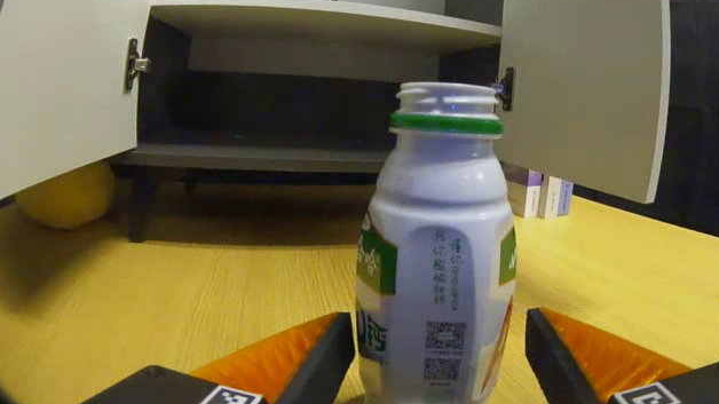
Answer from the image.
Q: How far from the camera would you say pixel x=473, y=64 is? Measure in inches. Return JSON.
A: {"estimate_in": 20.2}
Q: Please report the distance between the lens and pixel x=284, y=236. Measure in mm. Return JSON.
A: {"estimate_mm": 538}
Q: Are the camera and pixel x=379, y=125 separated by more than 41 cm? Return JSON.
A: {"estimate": true}
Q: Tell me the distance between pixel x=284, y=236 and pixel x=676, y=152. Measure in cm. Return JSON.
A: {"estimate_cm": 121.8}
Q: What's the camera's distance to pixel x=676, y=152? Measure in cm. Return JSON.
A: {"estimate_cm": 87.3}
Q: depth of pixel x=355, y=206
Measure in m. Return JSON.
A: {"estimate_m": 0.708}
